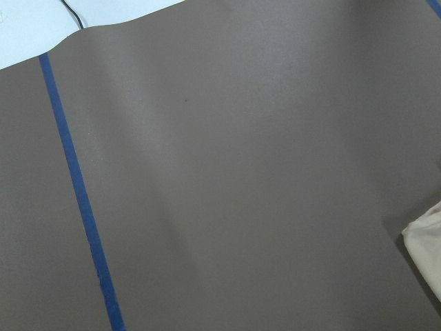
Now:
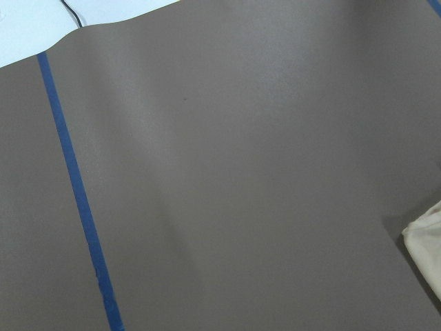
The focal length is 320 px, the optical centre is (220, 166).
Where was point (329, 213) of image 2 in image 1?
[329, 214]
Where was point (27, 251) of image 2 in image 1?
[29, 251]
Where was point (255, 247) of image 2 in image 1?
[256, 247]
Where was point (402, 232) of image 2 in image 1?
[401, 232]
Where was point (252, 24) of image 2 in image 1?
[253, 25]
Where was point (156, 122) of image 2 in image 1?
[157, 123]
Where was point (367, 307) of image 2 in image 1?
[367, 308]
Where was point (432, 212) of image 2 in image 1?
[432, 212]
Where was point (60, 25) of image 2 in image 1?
[61, 26]
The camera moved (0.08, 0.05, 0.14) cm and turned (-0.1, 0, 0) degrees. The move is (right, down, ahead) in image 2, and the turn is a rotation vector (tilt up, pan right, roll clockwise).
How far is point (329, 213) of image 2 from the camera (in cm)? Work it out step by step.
In image 1: (329, 214)
Lens distortion: small
Corrected for the turn = (329, 214) rotated by (0.1, 0, 0) degrees = (329, 213)
Shift in x = 329 - 329 = 0 px, too small to triangulate
Estimated depth ~ 27.3 cm
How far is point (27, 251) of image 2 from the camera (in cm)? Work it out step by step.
In image 1: (29, 251)
Lens distortion: small
Corrected for the turn = (29, 251) rotated by (0.1, 0, 0) degrees = (29, 250)
Shift in x = 29 - 27 = 2 px, too small to triangulate
Estimated depth ~ 27.8 cm
